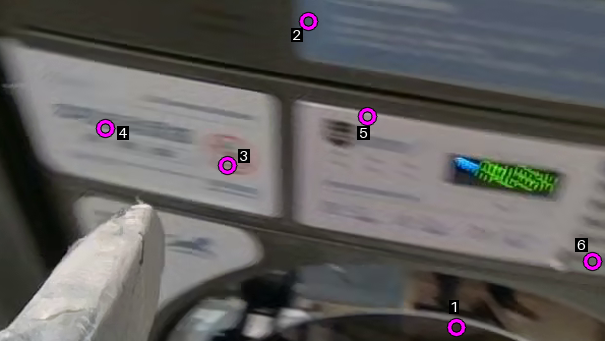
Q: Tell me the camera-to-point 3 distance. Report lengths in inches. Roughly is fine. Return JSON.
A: {"answer_in": 18}
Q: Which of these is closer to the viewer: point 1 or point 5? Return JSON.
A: {"answer": "point 5"}
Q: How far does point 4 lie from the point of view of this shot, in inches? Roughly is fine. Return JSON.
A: {"answer_in": 19}
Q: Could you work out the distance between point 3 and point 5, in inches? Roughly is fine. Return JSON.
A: {"answer_in": 4}
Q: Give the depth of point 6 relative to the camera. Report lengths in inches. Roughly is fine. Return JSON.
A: {"answer_in": 18}
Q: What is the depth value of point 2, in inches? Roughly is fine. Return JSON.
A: {"answer_in": 15}
